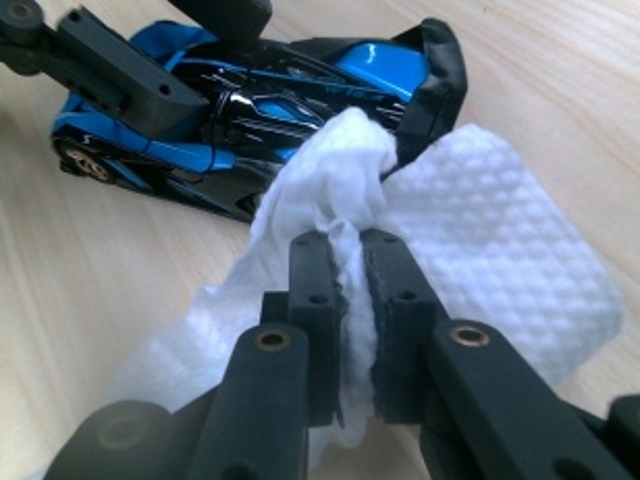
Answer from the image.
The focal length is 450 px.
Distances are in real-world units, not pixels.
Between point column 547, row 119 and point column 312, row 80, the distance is 8 centimeters.
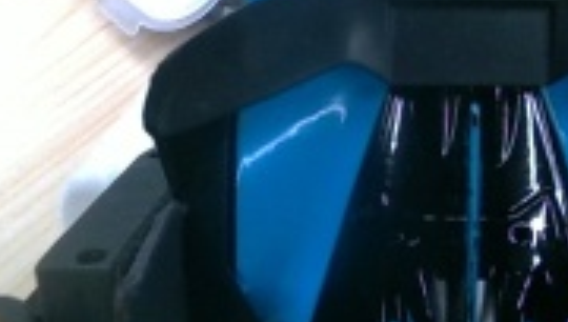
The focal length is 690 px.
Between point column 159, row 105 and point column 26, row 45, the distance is 23 centimeters.
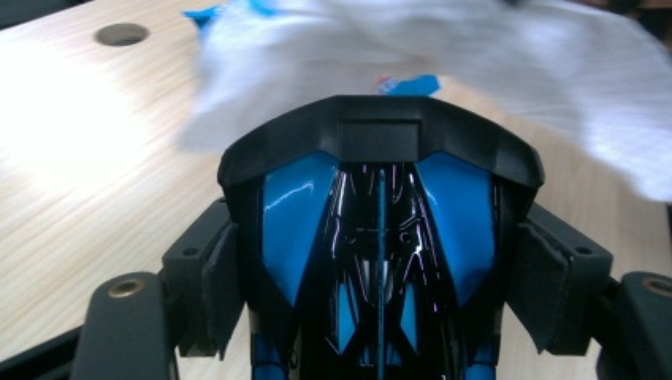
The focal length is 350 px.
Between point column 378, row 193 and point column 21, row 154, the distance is 28 centimeters.
